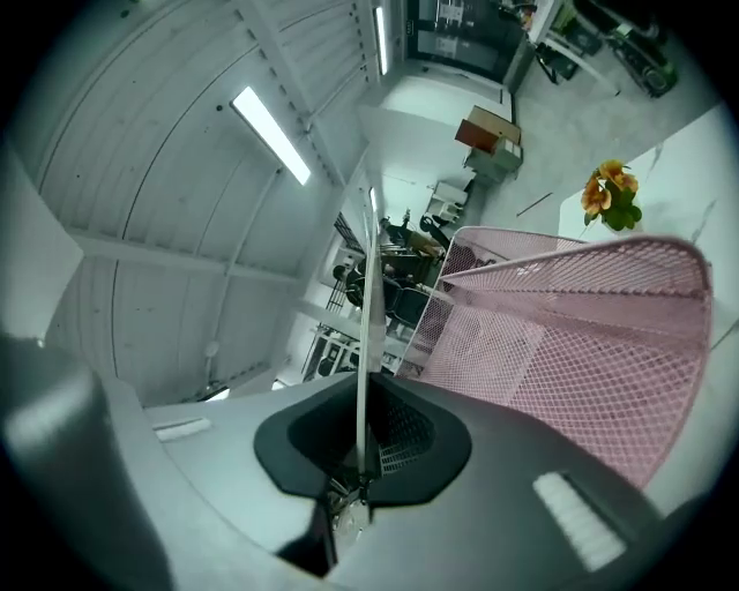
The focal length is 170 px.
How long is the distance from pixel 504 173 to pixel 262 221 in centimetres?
377.6

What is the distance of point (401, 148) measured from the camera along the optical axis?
2980mm

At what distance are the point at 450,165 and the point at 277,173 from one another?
3.22 meters

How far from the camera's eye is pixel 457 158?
2710 millimetres

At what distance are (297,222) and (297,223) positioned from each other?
0.79 inches

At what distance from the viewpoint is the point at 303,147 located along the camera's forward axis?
1929mm

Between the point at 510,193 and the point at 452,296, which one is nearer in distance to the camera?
the point at 452,296

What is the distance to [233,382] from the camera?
2285 millimetres

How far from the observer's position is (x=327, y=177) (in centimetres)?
280.5

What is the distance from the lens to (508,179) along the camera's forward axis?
211.6cm

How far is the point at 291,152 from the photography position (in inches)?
54.13

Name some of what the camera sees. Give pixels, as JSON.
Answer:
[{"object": "notebook", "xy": [365, 311]}, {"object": "organizer", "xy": [577, 345]}]

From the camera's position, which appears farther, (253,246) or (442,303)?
(253,246)

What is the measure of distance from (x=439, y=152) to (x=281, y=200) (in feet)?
9.90

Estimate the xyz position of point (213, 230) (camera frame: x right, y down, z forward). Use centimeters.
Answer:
(-159.5, -60.7, 135.8)

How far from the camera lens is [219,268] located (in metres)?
1.43

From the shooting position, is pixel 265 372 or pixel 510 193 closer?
pixel 510 193

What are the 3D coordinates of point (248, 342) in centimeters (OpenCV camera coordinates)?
(-208.4, 89.1, 256.9)
